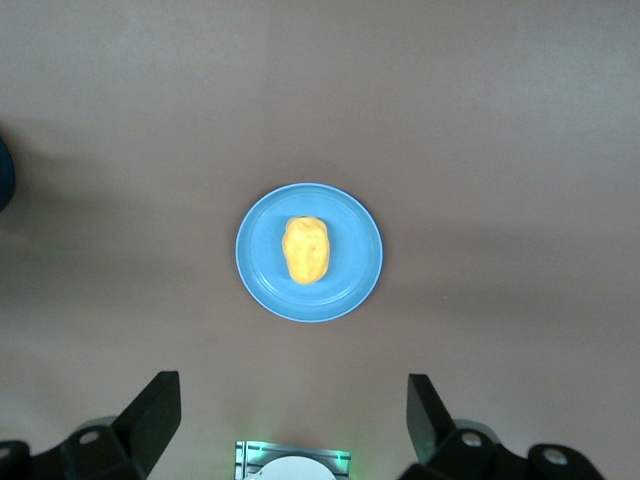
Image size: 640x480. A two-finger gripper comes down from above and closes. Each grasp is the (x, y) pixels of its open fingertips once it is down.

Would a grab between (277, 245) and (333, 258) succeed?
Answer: Yes

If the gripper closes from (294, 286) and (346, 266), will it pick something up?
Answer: No

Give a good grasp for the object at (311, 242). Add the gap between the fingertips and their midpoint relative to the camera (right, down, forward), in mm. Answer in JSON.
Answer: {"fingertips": [[279, 253], [337, 239]], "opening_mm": 81, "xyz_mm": [-20, 7, 520]}

